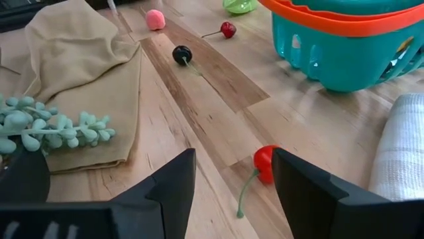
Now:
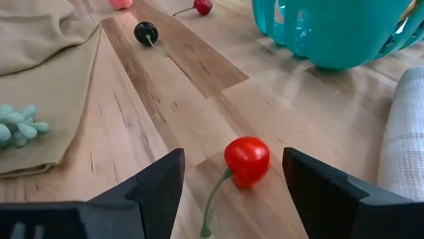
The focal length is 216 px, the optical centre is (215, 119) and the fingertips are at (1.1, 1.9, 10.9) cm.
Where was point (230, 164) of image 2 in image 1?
[258, 165]
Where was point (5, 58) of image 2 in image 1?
[72, 74]
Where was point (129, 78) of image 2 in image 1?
[170, 93]
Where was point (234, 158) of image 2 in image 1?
[261, 161]
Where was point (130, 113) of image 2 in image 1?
[174, 123]
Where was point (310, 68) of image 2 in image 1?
[321, 89]
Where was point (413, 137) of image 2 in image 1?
[396, 150]
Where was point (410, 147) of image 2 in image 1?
[394, 157]
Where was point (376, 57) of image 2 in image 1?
[378, 82]
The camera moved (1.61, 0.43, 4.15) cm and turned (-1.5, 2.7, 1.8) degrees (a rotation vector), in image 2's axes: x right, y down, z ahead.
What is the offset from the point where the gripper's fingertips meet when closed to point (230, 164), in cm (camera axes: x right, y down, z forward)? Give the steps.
Same point in image 1: (258, 165)
Lens distortion: small
Without the rotation = (258, 165) rotated by (1.5, -2.7, -1.8) degrees = (249, 158)
Parallax in x = 249 - 230 = 19 px
Pixels from centre = 249 - 215 = 34 px
Depth = (focal length * move right - pixels from centre * move ahead) / parallax = (216 * 1.61 - 34 * 4.15) / 19 = (347.76 - 141.1) / 19 = 206.66 / 19 = 10.9 cm
Right of the camera = (x - centre x) * depth / focal length = (230 - 215) * 10.9 / 216 = 0.8 cm
Down from the camera = (y - centre y) * depth / focal length = (164 - 119) * 10.9 / 216 = 2.3 cm
From the fingertips = (right, down, depth) - fingertips = (0.8, 2.3, 10.9) - (1.1, 1.9, 10.9) = (-0.3, 0.4, 0.0) cm
Would closing now pinch that exact spot? yes
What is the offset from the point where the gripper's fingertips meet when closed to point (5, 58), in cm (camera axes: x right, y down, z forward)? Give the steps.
Same point in image 1: (72, 74)
Lens distortion: small
Without the rotation = (72, 74) rotated by (1.5, -2.7, -1.8) degrees = (54, 71)
Parallax in x = 54 - 5 = 49 px
Pixels from centre = 54 - 215 = -161 px
Depth = (focal length * move right - pixels from centre * move ahead) / parallax = (216 * 1.61 - (-161) * 4.15) / 49 = (347.76 - (-668.15)) / 49 = 1015.91 / 49 = 20.7 cm
Right of the camera: about -20.4 cm
Down from the camera: about -5.9 cm
From the fingertips = (right, down, depth) - fingertips = (-20.4, -5.9, 20.7) - (1.1, 1.9, 10.9) = (-21.5, -7.8, 9.8) cm
Would closing now pinch that exact spot? no
